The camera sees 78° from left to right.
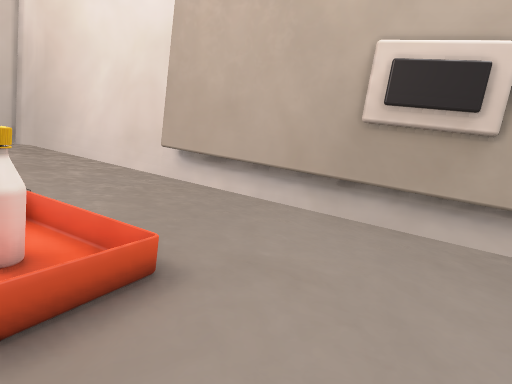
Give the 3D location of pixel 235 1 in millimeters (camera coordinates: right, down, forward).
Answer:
(-66, -618, 1032)

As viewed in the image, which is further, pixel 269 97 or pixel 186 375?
pixel 269 97

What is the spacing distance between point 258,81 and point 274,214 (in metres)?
0.463

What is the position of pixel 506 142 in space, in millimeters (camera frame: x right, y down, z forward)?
(599, -118, 761)

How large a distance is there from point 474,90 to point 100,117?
56.07 inches

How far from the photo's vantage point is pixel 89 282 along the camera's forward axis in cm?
30.6

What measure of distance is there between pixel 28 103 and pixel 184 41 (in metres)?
1.101

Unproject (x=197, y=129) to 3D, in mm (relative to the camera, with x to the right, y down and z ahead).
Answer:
(-209, -223, 1137)

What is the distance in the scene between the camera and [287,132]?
0.994m

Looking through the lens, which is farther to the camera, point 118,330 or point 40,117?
point 40,117

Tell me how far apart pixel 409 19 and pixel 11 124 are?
1950 mm

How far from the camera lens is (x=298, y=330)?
1.047 feet

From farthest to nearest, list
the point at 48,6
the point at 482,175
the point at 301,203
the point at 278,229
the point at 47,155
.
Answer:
the point at 48,6, the point at 47,155, the point at 301,203, the point at 482,175, the point at 278,229

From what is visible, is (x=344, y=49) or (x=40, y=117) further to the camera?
(x=40, y=117)

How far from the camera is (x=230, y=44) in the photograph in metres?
1.053

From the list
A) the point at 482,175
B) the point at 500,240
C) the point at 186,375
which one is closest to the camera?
the point at 186,375

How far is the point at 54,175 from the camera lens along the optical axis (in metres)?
0.888

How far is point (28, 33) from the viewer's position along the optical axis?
1633mm

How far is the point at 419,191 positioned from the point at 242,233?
0.527 m

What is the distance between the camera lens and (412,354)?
308 millimetres

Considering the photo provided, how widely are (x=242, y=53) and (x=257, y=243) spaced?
28.33 inches

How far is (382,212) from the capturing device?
97.4cm

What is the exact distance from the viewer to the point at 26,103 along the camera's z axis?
1.690 meters
